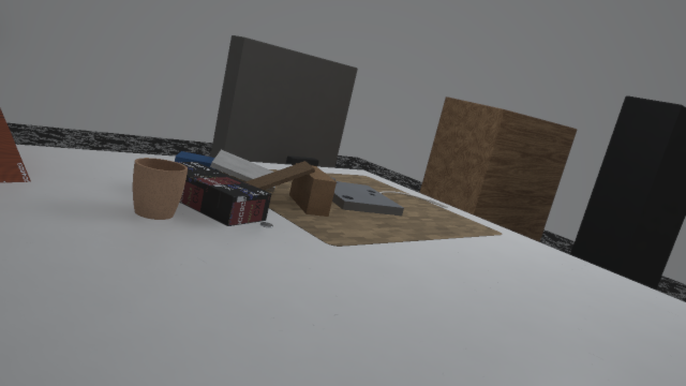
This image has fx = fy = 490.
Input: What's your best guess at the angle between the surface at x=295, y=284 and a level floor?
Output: around 0 degrees
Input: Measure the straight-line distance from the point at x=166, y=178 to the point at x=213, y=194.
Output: around 0.08 m
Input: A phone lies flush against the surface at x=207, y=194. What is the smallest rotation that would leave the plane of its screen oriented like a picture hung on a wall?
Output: around 0 degrees
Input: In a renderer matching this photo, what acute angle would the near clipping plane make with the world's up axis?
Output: around 12 degrees
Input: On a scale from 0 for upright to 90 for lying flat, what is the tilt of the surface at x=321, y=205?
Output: around 0 degrees
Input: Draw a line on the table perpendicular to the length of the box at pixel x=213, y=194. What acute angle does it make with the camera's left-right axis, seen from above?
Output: around 58 degrees
